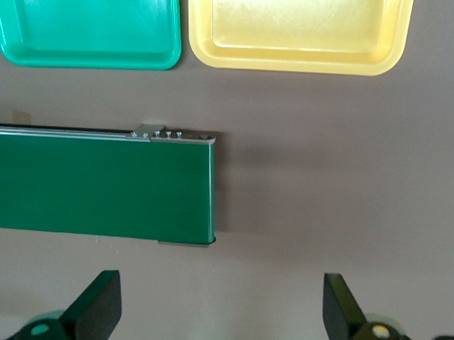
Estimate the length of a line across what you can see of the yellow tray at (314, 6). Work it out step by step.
True span: about 26.4 cm
Opposite edges: (189, 7), (411, 7)
Span in the image = 411 - 189 = 222 px
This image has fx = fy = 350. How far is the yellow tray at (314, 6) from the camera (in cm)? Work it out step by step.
Depth = focal length * true span / span in the image = 350 * 26.4 / 222 = 41.6 cm
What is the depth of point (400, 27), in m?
0.411
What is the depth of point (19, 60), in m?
0.466
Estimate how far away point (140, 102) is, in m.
0.497
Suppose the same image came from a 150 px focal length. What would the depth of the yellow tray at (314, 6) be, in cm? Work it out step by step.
Depth = focal length * true span / span in the image = 150 * 26.4 / 222 = 17.8 cm
